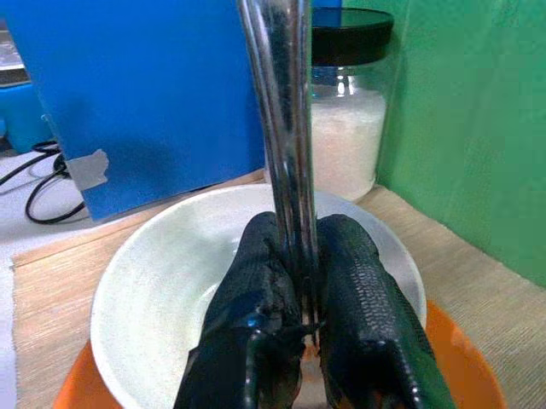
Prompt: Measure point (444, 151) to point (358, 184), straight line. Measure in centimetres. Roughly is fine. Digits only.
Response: 7

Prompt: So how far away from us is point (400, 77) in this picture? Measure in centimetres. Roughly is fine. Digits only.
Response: 27

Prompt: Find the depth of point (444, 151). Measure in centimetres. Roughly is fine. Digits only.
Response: 26

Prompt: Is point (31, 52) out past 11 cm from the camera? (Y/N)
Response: Y

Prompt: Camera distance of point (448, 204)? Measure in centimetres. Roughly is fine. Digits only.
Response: 27

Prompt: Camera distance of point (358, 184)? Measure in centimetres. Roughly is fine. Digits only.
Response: 29

